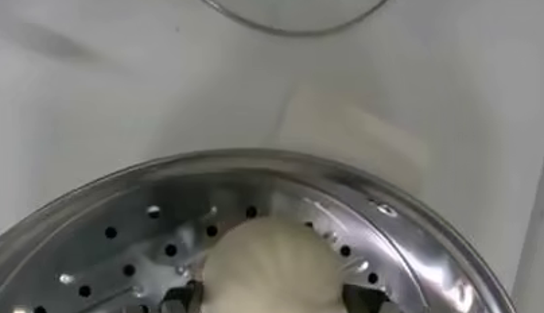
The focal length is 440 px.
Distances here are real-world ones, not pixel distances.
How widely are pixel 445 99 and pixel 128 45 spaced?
12.56 inches

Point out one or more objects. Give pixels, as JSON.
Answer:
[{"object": "cream-white baozi", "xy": [268, 277]}]

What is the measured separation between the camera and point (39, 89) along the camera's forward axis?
14.47 inches

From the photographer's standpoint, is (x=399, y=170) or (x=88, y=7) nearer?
(x=88, y=7)

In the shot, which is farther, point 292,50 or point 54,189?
point 292,50

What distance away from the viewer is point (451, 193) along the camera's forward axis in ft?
1.51

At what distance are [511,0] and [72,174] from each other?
48.9 cm

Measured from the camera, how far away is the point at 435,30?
0.48m

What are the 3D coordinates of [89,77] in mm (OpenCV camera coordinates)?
(-158, -68, 380)

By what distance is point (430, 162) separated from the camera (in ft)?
1.51

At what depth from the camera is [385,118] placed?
45.1 centimetres

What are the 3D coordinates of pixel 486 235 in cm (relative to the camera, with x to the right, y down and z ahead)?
(22.6, 8.3, 46.8)

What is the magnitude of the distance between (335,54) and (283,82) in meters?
0.06

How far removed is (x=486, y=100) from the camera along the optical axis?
0.48m

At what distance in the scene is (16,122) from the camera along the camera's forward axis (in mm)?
360

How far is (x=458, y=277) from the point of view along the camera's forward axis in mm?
242

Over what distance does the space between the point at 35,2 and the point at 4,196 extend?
0.17 meters

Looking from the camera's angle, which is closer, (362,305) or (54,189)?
(362,305)
